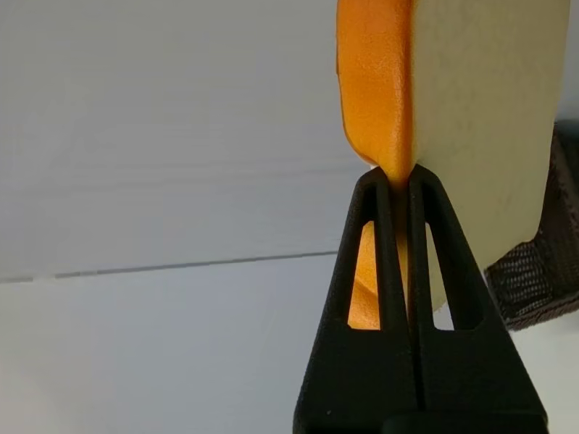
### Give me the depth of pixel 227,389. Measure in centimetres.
Around 86.8 centimetres

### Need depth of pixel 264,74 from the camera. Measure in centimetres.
Around 39.1 centimetres

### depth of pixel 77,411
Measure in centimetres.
Around 87.1 centimetres

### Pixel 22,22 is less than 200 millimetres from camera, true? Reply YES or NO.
NO

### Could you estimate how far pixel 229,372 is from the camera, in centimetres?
Around 87.5 centimetres

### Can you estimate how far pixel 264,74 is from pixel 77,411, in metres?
Around 0.742 metres

